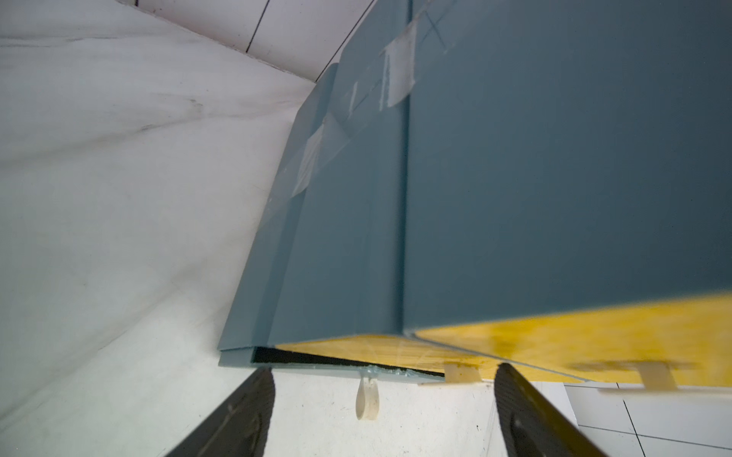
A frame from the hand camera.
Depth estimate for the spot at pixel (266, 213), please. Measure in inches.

7.4 inches

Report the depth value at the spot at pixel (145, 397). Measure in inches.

5.1 inches

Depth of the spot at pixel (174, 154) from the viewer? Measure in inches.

6.8 inches

